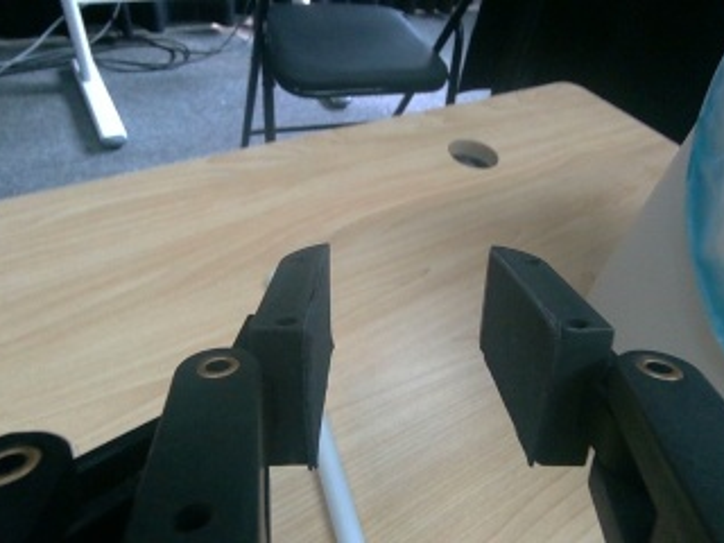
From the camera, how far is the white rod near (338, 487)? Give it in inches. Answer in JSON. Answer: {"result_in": 9.2}
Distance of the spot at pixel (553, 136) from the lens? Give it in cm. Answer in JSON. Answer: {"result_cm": 51.7}
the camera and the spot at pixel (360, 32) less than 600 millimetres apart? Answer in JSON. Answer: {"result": false}
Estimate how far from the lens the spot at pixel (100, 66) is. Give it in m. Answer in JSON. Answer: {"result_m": 1.676}
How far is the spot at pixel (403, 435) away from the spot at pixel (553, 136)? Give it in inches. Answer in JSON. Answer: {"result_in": 15.2}
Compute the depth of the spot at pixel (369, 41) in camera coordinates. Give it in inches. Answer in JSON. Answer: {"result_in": 40.5}
